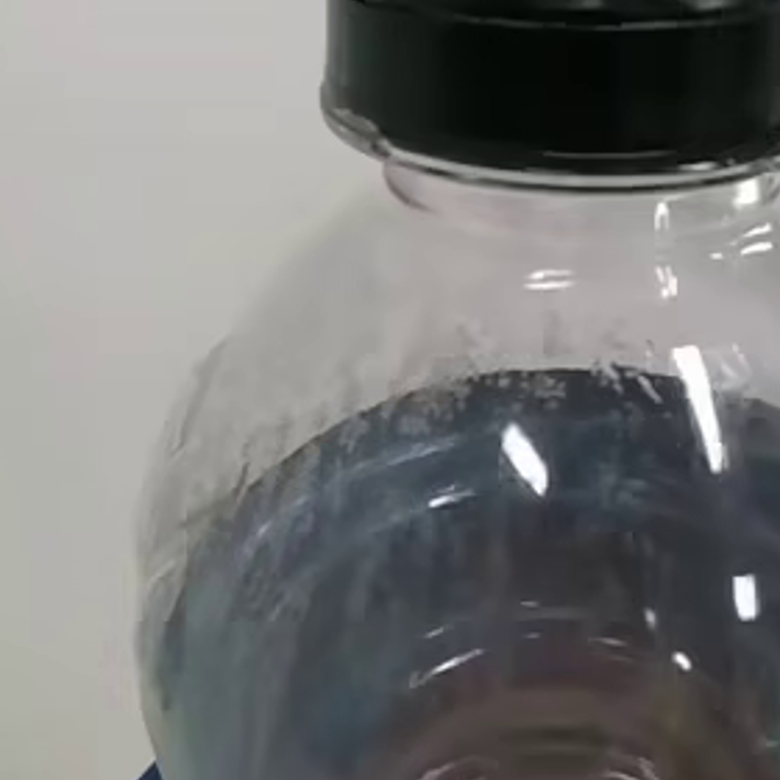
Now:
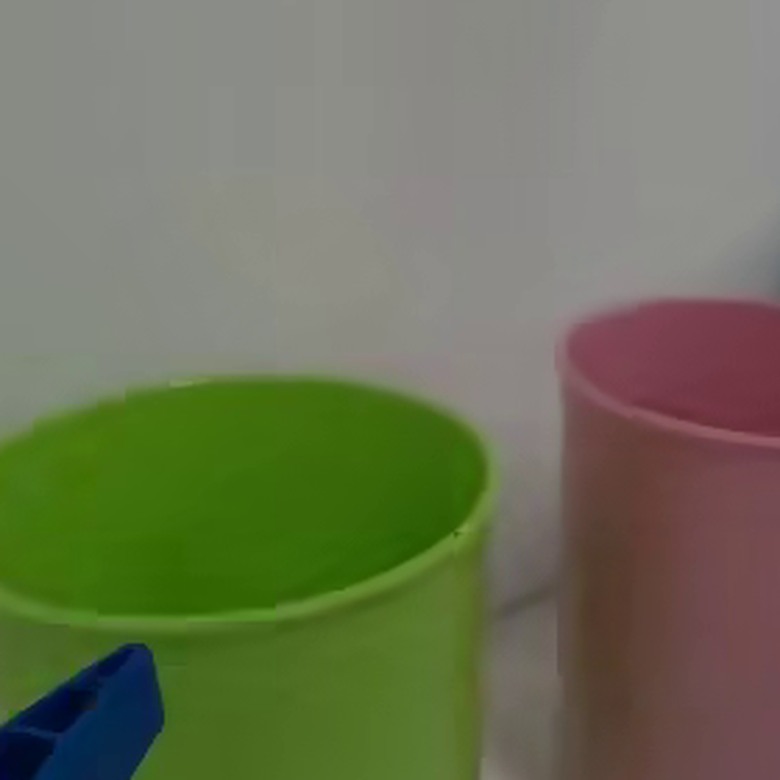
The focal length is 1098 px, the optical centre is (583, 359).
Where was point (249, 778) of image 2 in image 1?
out of view
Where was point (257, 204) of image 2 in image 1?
out of view
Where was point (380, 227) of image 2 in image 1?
[78, 736]
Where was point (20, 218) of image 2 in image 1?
out of view
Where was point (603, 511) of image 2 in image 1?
out of view
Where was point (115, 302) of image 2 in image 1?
out of view
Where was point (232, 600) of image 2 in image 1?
out of view
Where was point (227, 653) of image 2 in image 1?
out of view
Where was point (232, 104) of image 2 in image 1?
out of view
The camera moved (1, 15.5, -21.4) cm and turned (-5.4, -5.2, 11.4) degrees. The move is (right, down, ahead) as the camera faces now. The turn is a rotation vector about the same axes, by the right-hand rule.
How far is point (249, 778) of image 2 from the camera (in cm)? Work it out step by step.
In image 1: out of view, so can't triangulate
Depth by eye ~ 28.3 cm
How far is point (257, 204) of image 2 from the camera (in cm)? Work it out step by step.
In image 1: out of view, so can't triangulate
Depth by eye ~ 47.5 cm
